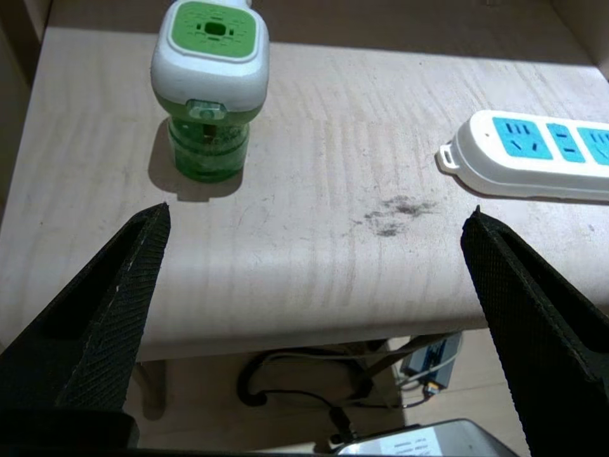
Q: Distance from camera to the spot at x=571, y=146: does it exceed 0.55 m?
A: no
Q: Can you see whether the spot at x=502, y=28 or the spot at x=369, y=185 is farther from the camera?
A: the spot at x=502, y=28
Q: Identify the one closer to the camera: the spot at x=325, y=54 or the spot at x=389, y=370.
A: the spot at x=325, y=54
